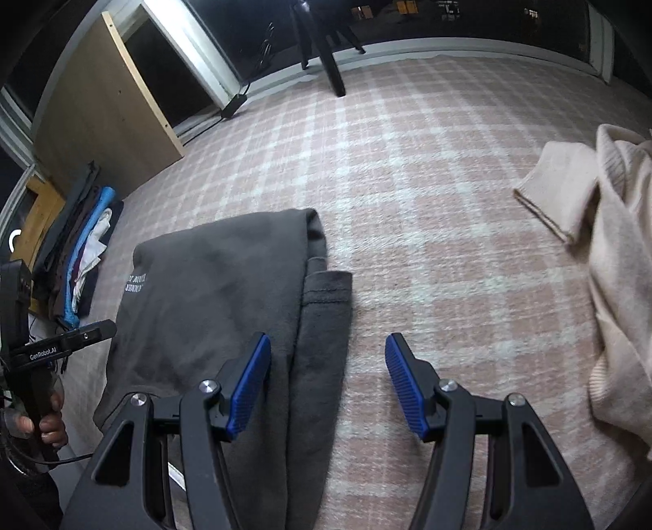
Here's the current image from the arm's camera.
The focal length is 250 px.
Operator: The surface at (230, 92) — depth? Give it in millimeters.
Robot: 404
Operator: Is the camera more than 90 mm away from the surface at (390, 210)? Write 1 for yes and 0 for no.
Robot: 1
Operator: I need to know: is the surface at (527, 372) nearer the camera than the surface at (271, 127) is? Write 1 for yes and 0 for no.
Robot: 1
Operator: Based on this photo, what's the distance between the surface at (527, 372) and the surface at (245, 324)? Give it in millimeters.
Robot: 177
Operator: Give me the depth of the surface at (450, 104). Give it in millimeters.
Robot: 211
Operator: How far away from the viewer does the surface at (521, 325) sit? Give it in millimeters.
Robot: 113
